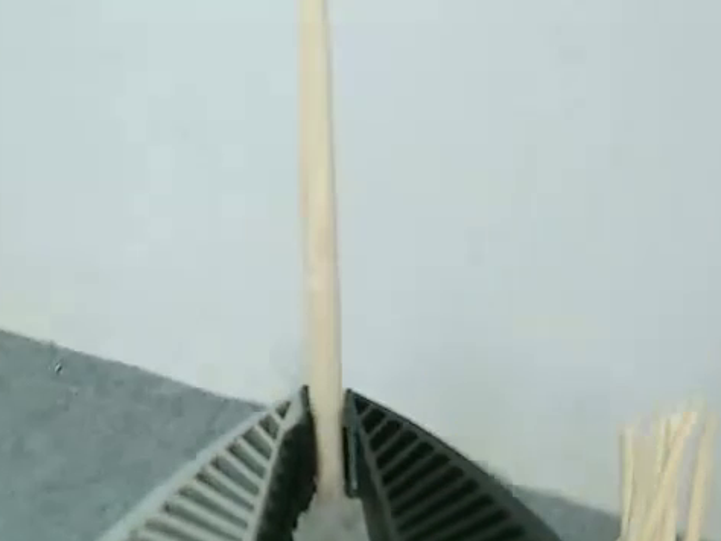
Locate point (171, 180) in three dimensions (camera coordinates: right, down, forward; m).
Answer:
(-0.122, -0.058, 0.454)

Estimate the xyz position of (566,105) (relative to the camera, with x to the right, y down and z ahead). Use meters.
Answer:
(0.113, -0.090, 0.379)

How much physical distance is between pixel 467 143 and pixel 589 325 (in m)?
0.148

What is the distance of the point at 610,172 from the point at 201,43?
0.801 ft

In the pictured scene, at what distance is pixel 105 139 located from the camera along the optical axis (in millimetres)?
447

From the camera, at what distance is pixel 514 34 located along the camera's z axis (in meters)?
0.365

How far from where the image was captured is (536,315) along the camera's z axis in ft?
1.490

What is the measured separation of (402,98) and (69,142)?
0.717 ft

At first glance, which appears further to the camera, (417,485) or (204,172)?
(204,172)

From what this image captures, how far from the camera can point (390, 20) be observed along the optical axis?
1.225ft

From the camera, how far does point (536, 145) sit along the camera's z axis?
0.394 m

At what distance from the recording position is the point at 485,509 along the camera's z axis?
90 millimetres

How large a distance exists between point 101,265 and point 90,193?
0.052 meters

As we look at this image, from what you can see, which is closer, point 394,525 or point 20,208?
point 394,525

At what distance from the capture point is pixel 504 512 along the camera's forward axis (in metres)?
0.088

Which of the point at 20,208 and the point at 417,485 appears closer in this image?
the point at 417,485

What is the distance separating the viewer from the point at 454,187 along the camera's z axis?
41.8cm
